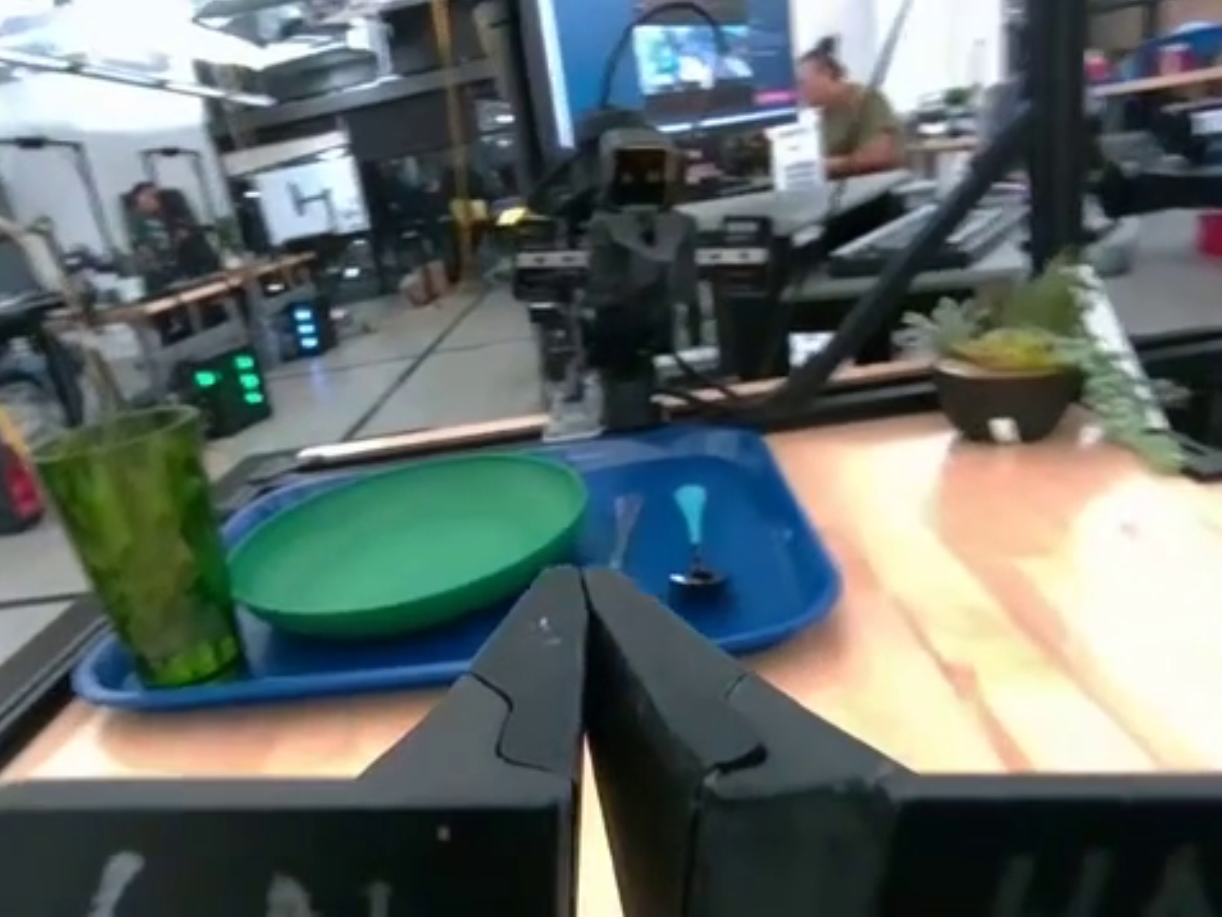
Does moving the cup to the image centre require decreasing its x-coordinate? no
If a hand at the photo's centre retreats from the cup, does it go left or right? right
